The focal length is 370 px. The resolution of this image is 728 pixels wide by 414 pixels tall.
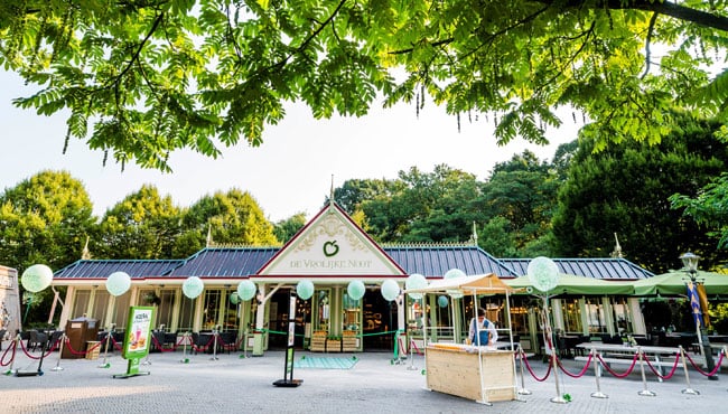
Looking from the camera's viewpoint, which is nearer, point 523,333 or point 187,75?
point 187,75

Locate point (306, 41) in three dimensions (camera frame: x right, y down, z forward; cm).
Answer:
(-49, -140, 315)

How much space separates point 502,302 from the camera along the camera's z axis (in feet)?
56.5

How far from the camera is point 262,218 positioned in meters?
37.3

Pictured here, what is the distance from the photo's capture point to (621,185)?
23125 mm

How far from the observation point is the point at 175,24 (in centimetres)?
360

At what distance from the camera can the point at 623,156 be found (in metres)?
23.5

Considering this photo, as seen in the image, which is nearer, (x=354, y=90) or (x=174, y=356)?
(x=354, y=90)

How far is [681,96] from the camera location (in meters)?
3.40

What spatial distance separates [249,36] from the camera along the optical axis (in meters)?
3.34

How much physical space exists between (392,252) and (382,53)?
1569 centimetres

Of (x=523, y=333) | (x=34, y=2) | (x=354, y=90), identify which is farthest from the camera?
(x=523, y=333)

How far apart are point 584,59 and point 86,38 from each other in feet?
16.3

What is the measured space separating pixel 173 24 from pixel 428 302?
15.9 metres

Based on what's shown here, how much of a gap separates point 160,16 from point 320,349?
15.8m

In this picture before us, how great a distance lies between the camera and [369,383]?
9.02 m

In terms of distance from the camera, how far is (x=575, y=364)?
12969 millimetres

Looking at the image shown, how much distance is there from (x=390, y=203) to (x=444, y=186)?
19.7 ft

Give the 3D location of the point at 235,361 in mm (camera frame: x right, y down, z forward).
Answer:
(-4567, 5525, 13273)

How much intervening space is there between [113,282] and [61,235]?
2182 cm

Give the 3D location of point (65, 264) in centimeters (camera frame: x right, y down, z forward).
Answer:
(-2310, 446, 2884)

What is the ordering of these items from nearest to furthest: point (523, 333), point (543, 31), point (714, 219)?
point (543, 31)
point (714, 219)
point (523, 333)

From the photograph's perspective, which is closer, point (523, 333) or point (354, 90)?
point (354, 90)
